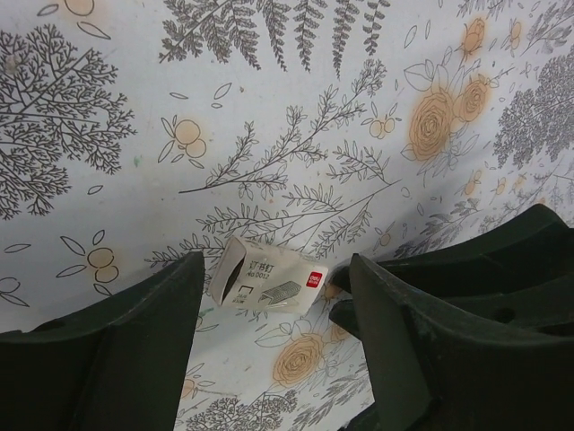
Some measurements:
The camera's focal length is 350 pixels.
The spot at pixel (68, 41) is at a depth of 11.0 centimetres.
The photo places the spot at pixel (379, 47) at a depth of 17.4 centimetres.
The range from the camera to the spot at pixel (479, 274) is 19.4 centimetres.
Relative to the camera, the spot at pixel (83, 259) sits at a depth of 13.6 centimetres.
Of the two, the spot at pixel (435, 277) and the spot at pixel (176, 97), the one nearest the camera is the spot at pixel (176, 97).
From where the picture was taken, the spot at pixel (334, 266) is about 21.5 centimetres away.
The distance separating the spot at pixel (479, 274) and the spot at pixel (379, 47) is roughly 13.3 centimetres.
